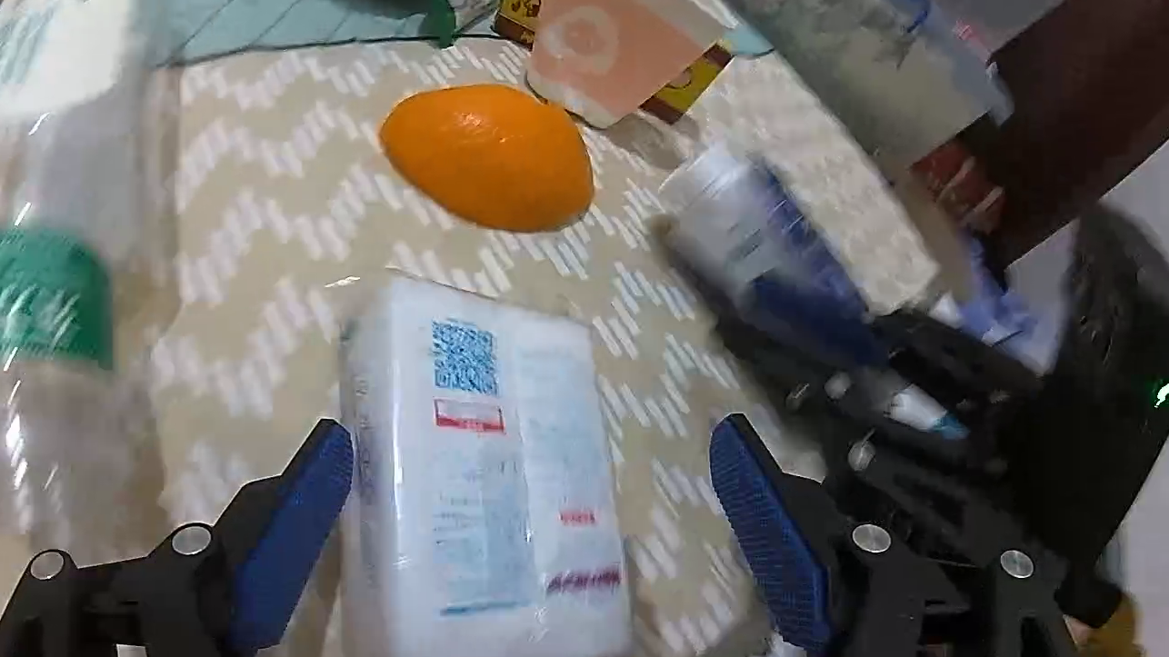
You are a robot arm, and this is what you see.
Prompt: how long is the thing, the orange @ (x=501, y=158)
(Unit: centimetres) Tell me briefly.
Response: close to 8.5 cm

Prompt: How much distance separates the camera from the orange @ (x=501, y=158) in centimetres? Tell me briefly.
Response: I'd say 19.5 cm.

